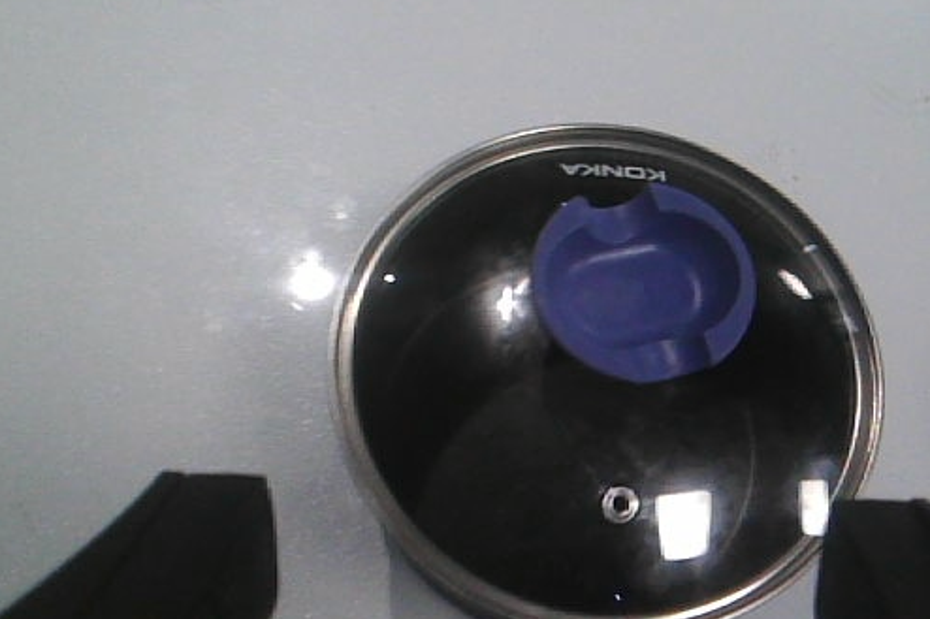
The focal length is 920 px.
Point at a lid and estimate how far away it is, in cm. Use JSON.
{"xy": [588, 285], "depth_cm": 25.4}
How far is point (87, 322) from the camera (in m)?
0.37
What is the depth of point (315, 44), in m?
0.45
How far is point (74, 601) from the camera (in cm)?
8.4
